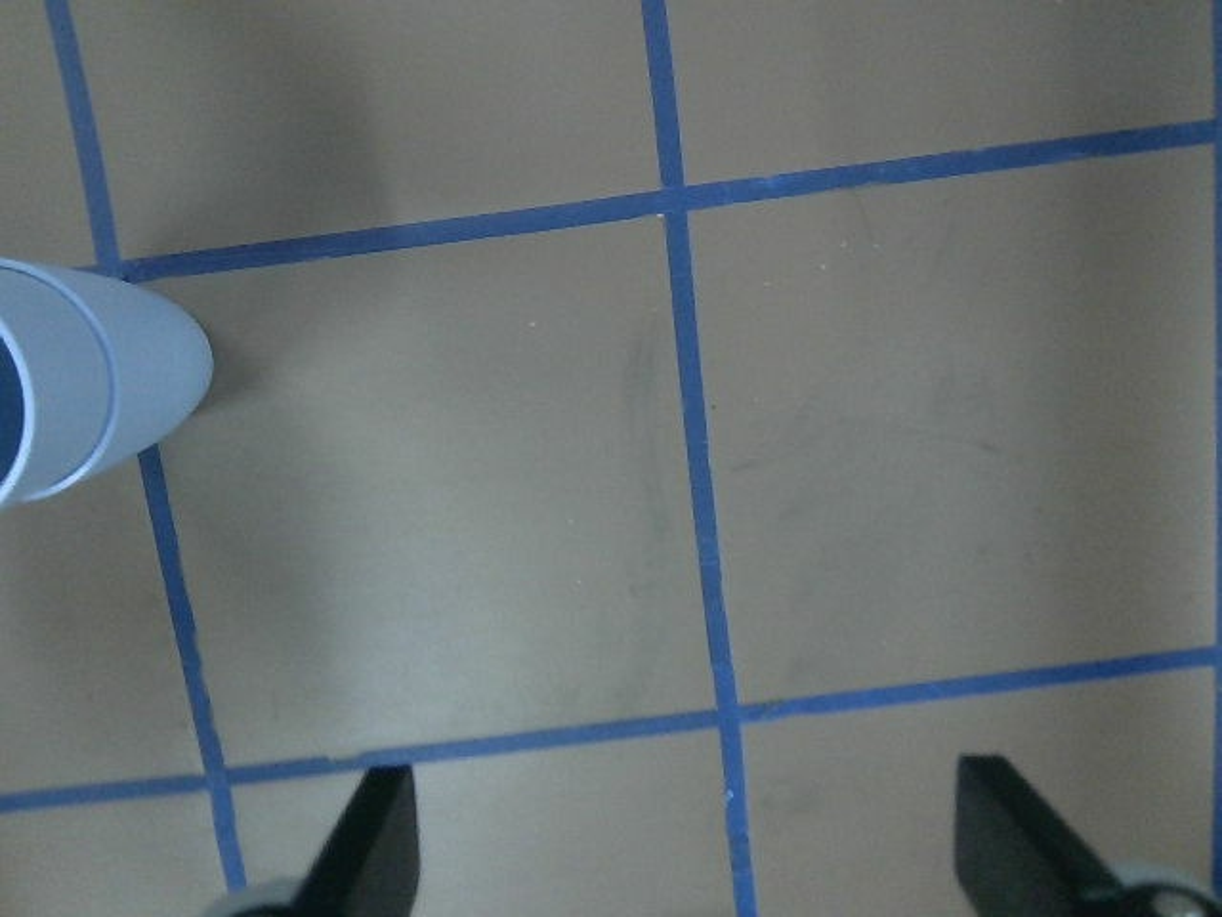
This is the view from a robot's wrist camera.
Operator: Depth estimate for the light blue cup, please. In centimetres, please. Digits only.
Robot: 28.1
